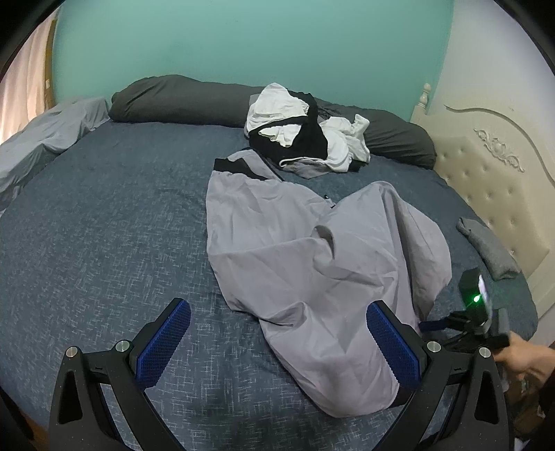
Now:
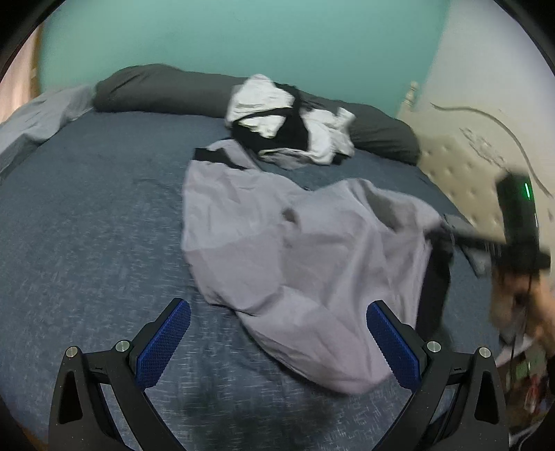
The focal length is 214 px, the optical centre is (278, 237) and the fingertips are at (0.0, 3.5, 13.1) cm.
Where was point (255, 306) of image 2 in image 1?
[277, 316]
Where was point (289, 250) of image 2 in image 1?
[312, 260]
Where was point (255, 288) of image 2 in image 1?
[277, 298]
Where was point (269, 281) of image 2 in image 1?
[291, 291]
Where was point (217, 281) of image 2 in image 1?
[240, 290]
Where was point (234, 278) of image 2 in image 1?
[256, 287]
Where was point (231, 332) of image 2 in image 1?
[253, 337]
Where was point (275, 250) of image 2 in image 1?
[297, 259]
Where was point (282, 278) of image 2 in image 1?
[305, 288]
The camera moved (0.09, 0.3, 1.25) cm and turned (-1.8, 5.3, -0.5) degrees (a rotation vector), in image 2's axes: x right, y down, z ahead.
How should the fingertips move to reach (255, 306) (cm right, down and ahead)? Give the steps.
Match in image 1: (277, 316)
Lens distortion: small
Corrected for the turn = (277, 316) rotated by (1.8, -5.3, 0.5) degrees = (257, 309)
Parallax in y = 309 - 306 = 3 px, too small to triangulate
Depth ≈ 25.0 cm
Right of the camera ≈ -2.8 cm
Down from the camera ≈ 8.4 cm
From the fingertips = (right, down, depth) - fingertips = (-2.8, 8.4, 25.0) - (0.0, 3.5, 13.1) = (-2.8, 4.9, 11.9) cm
Between the fingers? no
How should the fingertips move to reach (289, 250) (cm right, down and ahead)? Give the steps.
Match in image 1: (312, 260)
Lens distortion: small
Corrected for the turn = (312, 260) rotated by (1.8, -5.3, 0.5) degrees = (292, 253)
Parallax in x = 292 - 289 = 3 px, too small to triangulate
Depth ≈ 27.7 cm
Right of the camera = (x - centre x) × depth / focal length = (289 - 278) × 27.7 / 214 = 1.4 cm
Down from the camera = (y - centre y) × depth / focal length = (250 - 237) × 27.7 / 214 = 1.7 cm
From the fingertips = (right, down, depth) - fingertips = (1.4, 1.7, 27.7) - (0.0, 3.5, 13.1) = (1.4, -1.8, 14.6) cm
Between the fingers? no
